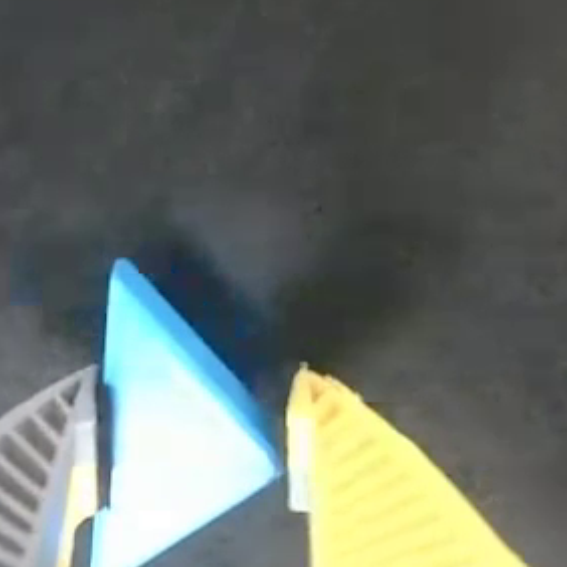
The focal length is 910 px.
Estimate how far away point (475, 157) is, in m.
0.12
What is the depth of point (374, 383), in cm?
13.5
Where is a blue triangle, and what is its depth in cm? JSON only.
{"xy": [192, 445], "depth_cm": 12.0}
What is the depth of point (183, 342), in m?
0.12
